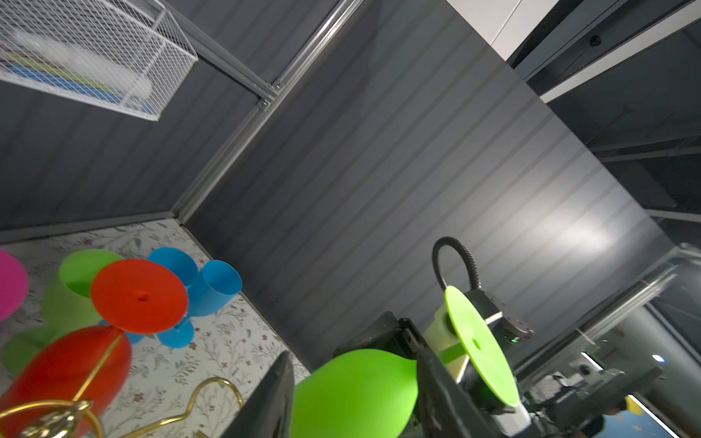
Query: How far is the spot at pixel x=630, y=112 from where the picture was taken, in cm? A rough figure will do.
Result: 272 cm.
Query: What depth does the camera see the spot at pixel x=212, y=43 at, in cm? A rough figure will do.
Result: 49 cm.
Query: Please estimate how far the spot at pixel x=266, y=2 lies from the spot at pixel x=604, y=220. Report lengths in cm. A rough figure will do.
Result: 92 cm.
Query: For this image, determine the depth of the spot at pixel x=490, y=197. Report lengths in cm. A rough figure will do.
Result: 69 cm.
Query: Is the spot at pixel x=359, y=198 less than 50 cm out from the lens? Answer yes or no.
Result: No.
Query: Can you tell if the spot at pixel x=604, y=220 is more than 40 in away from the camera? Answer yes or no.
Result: No.
